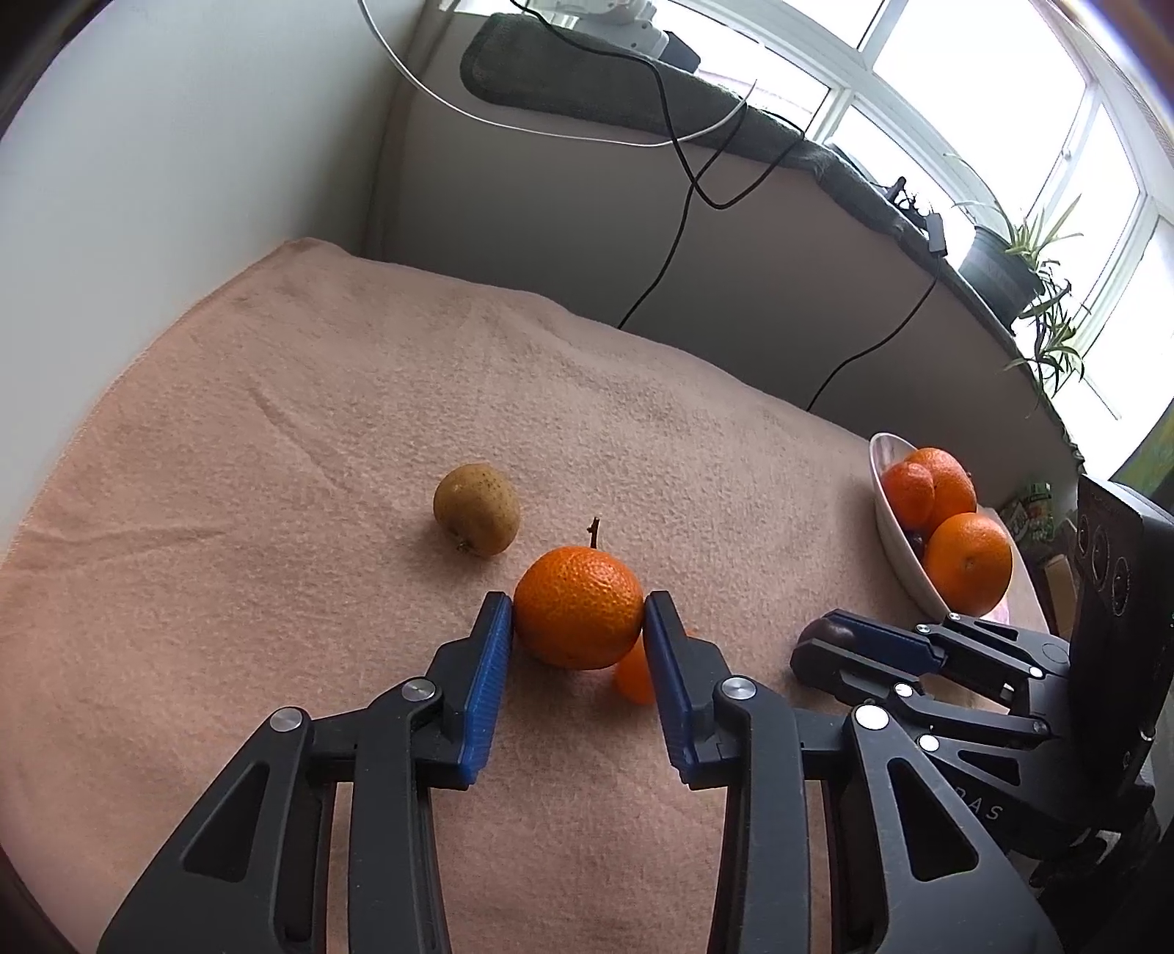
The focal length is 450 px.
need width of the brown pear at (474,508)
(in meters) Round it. 0.03 m
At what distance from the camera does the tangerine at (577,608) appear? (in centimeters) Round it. 11 cm
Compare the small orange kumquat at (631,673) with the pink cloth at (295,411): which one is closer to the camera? The small orange kumquat
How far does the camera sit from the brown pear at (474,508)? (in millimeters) 131 mm
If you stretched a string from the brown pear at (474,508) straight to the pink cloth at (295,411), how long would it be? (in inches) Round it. 3 in
